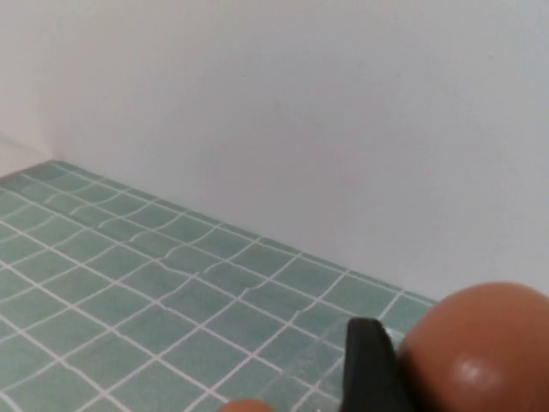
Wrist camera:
1. Please report the distance between the lens and the held egg at pixel (480, 347). (Unit: cm)
Estimated at 9.5 cm.
2. Under 14 cm from the camera, point (41, 399)?
no
3. Tell me the distance between the camera and point (299, 63). (Unit: cm)
Maybe 38.3 cm.
4. Tell which is farther away: point (81, 323) or point (449, 396).
Farther: point (81, 323)
5. distance from the held egg at pixel (480, 347) to point (41, 399)? (Unit: cm)
Somewhere around 28.7 cm.
